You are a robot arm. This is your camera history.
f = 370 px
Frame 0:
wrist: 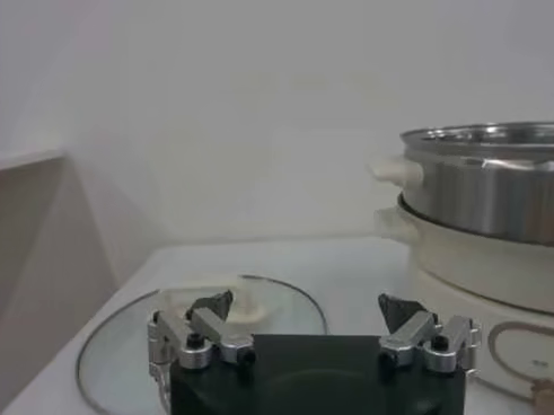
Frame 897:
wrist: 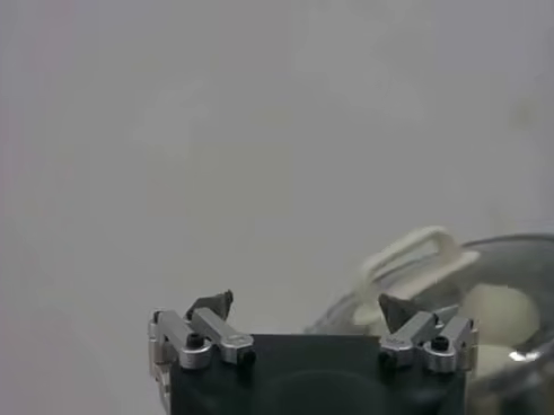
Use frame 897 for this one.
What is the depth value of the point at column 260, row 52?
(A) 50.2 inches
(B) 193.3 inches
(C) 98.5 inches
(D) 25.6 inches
D
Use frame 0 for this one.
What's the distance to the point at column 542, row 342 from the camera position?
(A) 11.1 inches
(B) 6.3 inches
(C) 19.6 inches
A
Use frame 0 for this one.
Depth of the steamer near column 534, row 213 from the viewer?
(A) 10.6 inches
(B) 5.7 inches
A
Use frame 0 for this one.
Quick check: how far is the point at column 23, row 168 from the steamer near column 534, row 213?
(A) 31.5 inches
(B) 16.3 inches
A
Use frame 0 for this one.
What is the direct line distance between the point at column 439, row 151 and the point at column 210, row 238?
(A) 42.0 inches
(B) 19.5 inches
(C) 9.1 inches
B
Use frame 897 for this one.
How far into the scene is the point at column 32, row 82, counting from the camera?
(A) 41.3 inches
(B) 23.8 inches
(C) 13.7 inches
B
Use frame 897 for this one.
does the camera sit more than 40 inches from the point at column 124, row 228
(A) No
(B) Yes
A
